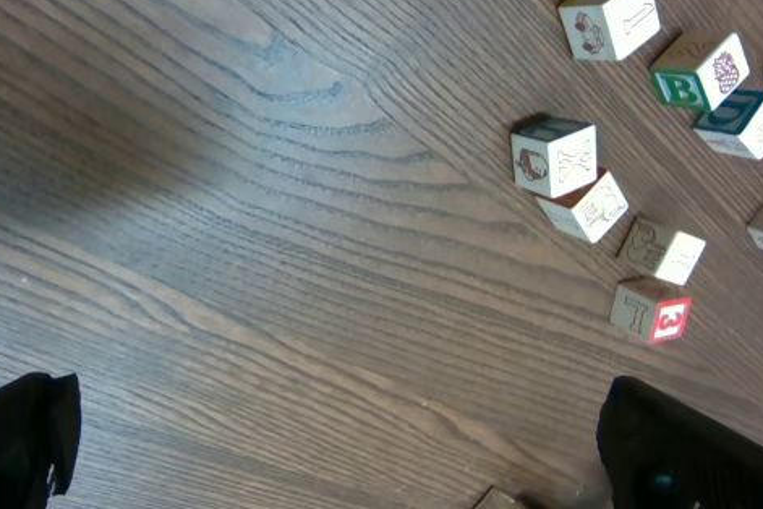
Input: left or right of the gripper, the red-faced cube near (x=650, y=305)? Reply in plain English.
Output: With the gripper as reference, the red-faced cube near (x=650, y=305) sits to the right.
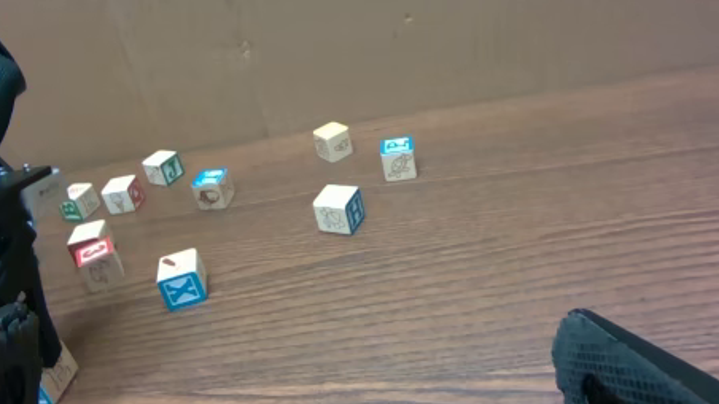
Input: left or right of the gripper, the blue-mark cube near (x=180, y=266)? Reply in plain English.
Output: With the gripper as reference, the blue-mark cube near (x=180, y=266) sits to the left.
